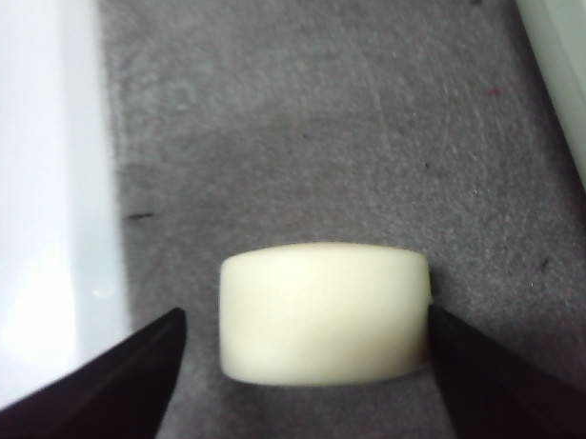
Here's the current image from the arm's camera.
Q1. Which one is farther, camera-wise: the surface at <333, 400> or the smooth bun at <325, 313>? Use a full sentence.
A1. Depth comparison of the surface at <333, 400> and the smooth bun at <325, 313>: the farther is the surface at <333, 400>.

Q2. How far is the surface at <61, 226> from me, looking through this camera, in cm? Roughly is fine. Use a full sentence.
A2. The camera sees the surface at <61, 226> at a depth of 15 cm.

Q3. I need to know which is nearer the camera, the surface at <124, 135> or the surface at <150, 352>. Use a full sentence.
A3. Weighing the surface at <124, 135> against the surface at <150, 352> for camera distance, the nearer is the surface at <150, 352>.

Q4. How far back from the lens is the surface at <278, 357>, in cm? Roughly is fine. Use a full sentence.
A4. Looking through the camera, the surface at <278, 357> is about 10 cm away.

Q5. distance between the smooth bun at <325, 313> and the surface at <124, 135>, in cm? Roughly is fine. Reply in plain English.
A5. Straight-line distance, the smooth bun at <325, 313> to the surface at <124, 135>: 11 cm.

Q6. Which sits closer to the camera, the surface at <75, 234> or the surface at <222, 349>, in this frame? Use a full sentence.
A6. For the surface at <75, 234> versus the surface at <222, 349>, closer to the camera is the surface at <222, 349>.

